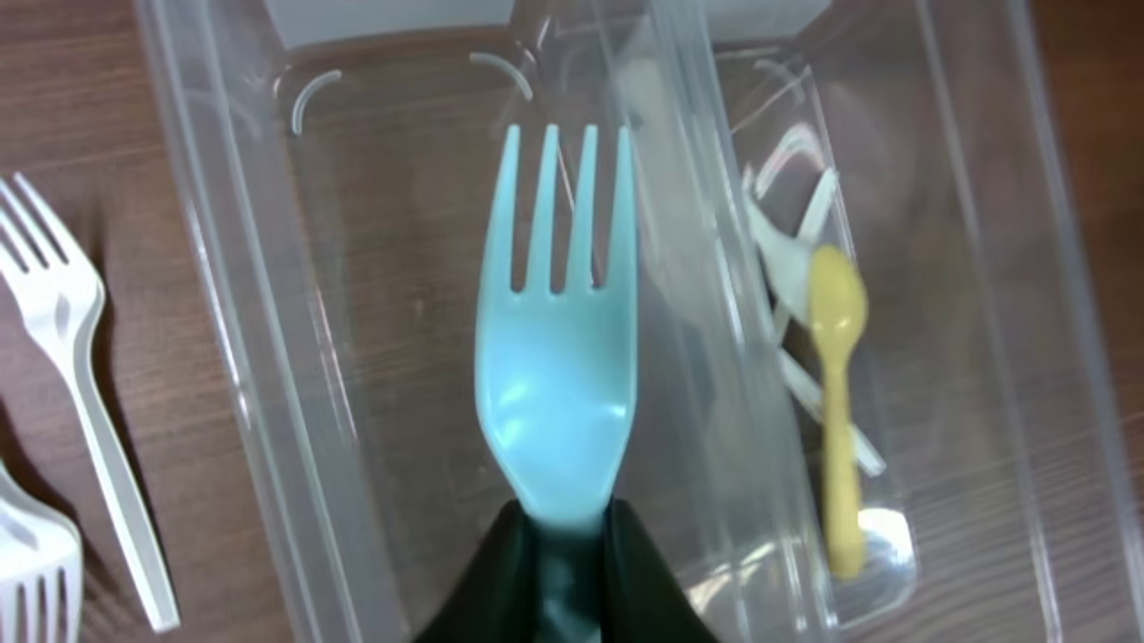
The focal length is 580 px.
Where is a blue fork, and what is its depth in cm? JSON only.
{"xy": [555, 336], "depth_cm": 9.4}
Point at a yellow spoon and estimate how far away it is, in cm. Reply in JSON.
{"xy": [841, 306], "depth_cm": 26.7}
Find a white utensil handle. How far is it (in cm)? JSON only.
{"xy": [109, 458], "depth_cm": 21.1}
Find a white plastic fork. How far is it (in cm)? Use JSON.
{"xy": [42, 545], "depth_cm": 20.2}
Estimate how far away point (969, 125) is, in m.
0.322
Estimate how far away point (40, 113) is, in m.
0.210
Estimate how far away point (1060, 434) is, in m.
0.331
